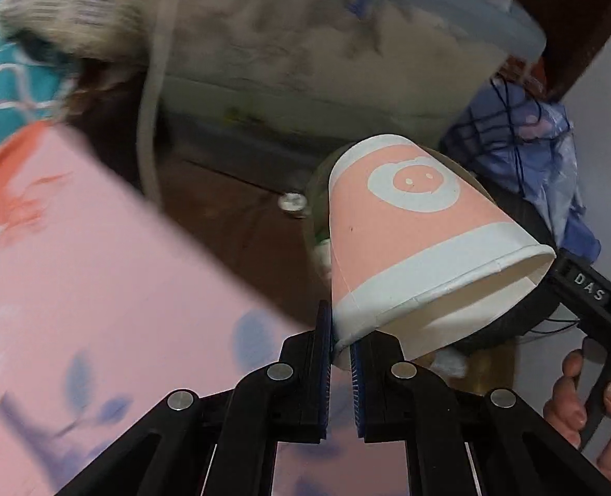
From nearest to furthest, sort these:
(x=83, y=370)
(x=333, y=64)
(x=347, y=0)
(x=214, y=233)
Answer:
1. (x=83, y=370)
2. (x=347, y=0)
3. (x=333, y=64)
4. (x=214, y=233)

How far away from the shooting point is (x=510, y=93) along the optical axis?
1.535 ft

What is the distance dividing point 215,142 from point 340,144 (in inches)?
7.55

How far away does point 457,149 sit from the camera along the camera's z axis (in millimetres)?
528

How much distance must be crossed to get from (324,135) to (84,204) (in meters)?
0.270

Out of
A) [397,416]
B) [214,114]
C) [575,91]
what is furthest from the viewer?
[575,91]

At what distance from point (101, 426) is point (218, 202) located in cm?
39.5

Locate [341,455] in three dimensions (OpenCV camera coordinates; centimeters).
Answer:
(1.9, 12.9, 16.7)

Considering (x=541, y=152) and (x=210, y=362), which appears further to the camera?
(x=541, y=152)

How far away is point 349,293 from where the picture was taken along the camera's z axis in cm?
10.9

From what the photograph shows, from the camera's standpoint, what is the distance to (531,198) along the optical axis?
1.810 ft

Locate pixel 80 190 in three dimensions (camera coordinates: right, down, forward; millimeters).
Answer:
(-202, -47, 230)

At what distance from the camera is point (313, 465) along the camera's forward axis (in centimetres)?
16.3

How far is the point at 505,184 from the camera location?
1.769ft

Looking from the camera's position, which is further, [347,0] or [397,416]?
[347,0]

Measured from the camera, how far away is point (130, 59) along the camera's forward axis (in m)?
0.348

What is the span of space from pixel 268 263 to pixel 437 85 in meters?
0.329

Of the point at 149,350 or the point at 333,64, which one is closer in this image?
the point at 149,350

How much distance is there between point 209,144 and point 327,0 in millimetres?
291

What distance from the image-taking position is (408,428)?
65 mm

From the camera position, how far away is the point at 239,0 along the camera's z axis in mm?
229

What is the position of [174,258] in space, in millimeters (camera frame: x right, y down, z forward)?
(-92, 8, 211)

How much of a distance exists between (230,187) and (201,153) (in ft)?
0.244
